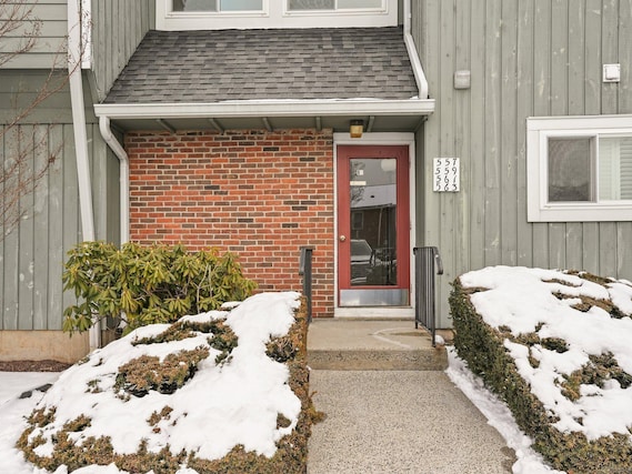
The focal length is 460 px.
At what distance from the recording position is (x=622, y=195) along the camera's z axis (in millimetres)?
4828

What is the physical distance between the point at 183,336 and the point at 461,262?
2.99 m

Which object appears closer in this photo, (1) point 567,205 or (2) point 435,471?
(2) point 435,471

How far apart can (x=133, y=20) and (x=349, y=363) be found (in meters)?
4.67

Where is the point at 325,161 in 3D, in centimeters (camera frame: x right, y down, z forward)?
(12, -88, 539)

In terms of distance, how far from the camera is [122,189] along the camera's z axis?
5.24 m

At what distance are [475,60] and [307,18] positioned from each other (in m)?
2.32

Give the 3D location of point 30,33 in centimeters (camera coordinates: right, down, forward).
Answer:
(-259, -184, 415)

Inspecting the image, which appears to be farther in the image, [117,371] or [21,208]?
[21,208]

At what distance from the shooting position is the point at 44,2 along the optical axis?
163 inches

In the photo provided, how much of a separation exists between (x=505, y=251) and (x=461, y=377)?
1.66 m

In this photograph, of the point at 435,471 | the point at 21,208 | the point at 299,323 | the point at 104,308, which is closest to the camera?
the point at 435,471

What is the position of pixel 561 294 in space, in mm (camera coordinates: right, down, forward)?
(1916, 451, 3616)

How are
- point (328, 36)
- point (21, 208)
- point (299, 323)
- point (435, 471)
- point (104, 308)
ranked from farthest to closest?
point (328, 36) → point (21, 208) → point (104, 308) → point (299, 323) → point (435, 471)

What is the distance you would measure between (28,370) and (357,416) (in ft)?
11.0

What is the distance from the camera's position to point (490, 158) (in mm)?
4891

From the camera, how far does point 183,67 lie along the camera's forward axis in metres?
5.33

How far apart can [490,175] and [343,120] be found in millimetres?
1670

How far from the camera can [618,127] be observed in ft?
15.7

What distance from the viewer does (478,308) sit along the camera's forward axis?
11.4 feet

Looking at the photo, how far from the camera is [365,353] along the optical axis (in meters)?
4.03

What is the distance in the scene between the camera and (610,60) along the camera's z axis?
480 centimetres
